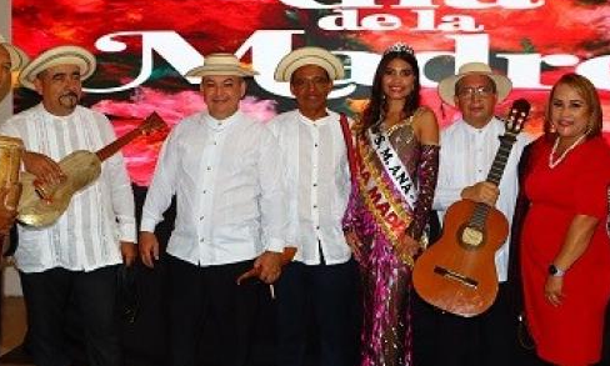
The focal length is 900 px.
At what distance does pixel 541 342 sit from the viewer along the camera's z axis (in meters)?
3.42

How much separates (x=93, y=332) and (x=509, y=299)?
1.80 meters

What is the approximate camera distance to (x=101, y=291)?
12.3 ft

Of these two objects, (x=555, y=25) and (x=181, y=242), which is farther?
(x=555, y=25)

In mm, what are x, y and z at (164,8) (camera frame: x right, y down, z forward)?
(-890, -1107, 5673)

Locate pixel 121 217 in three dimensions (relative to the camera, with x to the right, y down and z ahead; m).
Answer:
(-0.79, 0.15, 3.88)

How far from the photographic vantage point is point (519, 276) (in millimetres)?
3769

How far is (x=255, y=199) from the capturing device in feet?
12.8

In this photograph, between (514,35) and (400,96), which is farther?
(514,35)

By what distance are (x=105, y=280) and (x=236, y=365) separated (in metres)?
0.69

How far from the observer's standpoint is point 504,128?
4.03 meters

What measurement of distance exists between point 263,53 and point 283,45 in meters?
0.13

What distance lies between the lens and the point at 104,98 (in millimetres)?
5787

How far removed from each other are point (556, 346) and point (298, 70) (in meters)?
1.57

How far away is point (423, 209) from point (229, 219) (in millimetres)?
831

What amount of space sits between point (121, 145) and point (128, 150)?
2.13 metres

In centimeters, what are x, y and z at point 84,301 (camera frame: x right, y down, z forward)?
(-92, 50, 375)

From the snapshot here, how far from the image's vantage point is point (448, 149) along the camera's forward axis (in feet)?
13.3

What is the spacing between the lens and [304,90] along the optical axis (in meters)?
3.90

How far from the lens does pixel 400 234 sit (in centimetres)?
364

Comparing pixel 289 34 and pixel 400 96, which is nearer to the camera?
pixel 400 96
